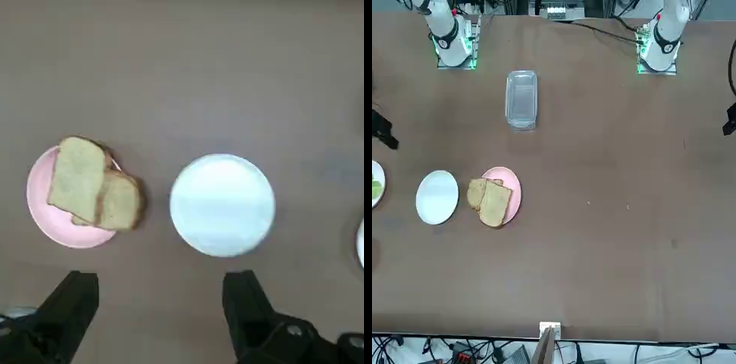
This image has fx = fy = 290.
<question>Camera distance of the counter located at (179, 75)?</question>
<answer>The camera is 0.538 m from the counter located at (179, 75).</answer>
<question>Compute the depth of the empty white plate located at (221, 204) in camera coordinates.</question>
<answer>Roughly 0.536 m from the viewpoint.</answer>
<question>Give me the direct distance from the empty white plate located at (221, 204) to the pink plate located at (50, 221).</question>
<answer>It's about 0.335 m.</answer>
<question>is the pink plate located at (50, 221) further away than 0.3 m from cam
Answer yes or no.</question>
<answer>Yes</answer>
